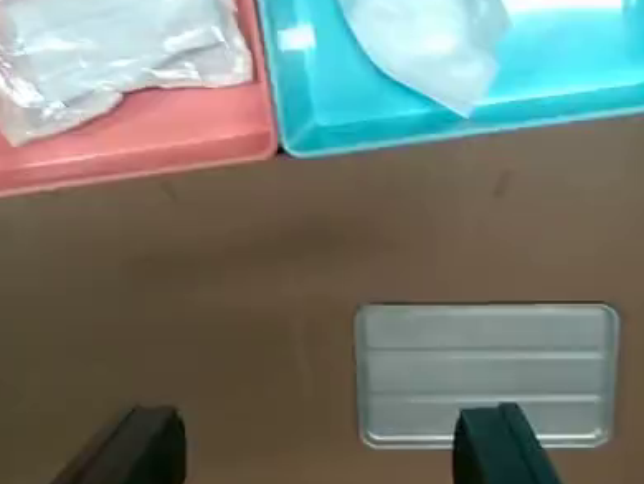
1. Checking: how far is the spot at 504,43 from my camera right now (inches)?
20.0
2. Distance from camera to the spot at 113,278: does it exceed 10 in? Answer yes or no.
Yes
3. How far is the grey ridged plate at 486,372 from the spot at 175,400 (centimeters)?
30.0
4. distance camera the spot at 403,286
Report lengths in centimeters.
57.6
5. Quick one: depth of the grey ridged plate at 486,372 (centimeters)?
58.9
